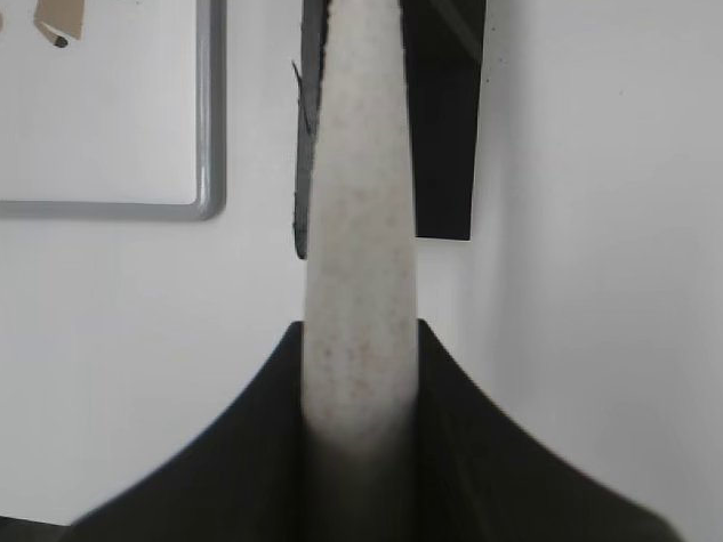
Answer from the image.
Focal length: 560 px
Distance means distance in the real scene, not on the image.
**Question:** What's the distance between the spot at (23, 59) and the spot at (382, 298)? No need to be exact.
**Answer:** around 266 millimetres

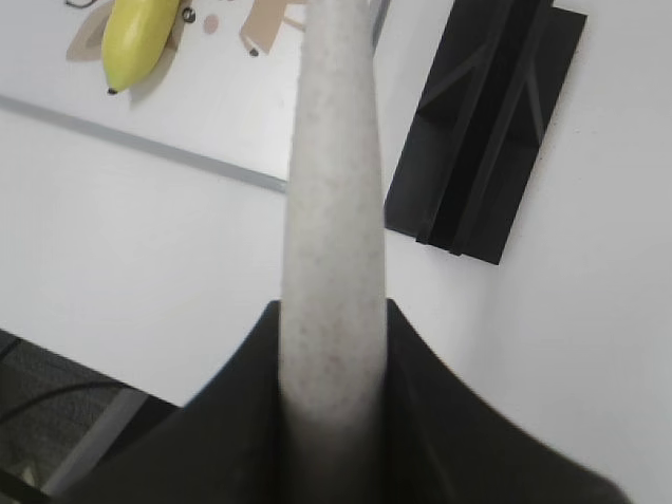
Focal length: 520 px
**Question:** What's the distance between the spot at (200, 109) and the spot at (652, 440)? No need to be exact.
**Answer:** around 351 millimetres

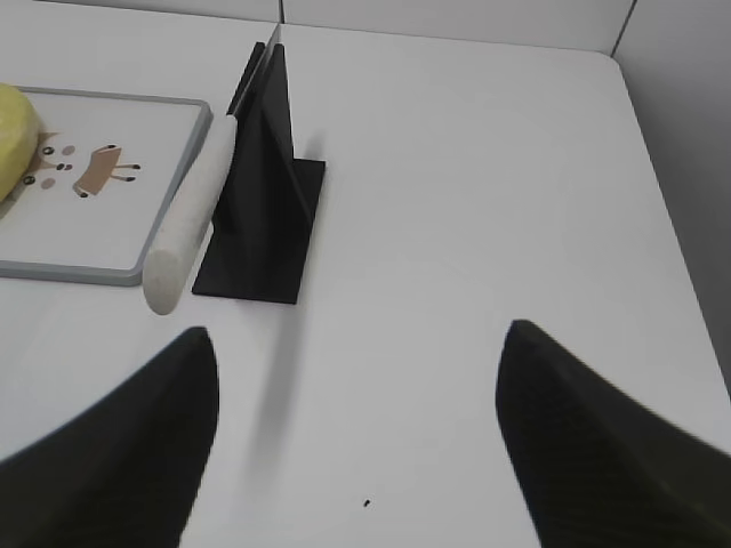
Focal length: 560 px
**Question:** What's the distance between the spot at (165, 243) and the spot at (632, 373)? No need to be exact.
**Answer:** around 326 millimetres

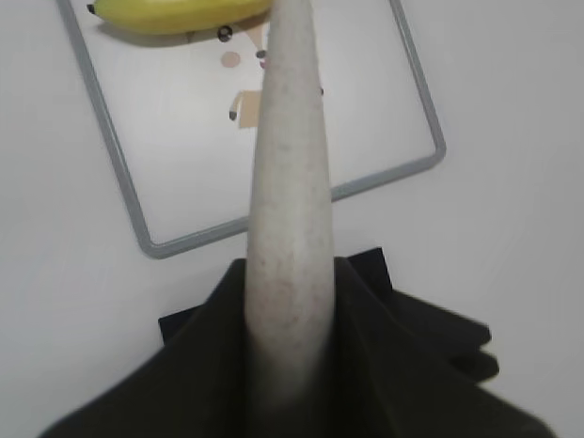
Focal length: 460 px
**Question:** What's the distance between the spot at (508, 211) and the spot at (99, 112)? No need to be exact.
**Answer:** around 298 millimetres

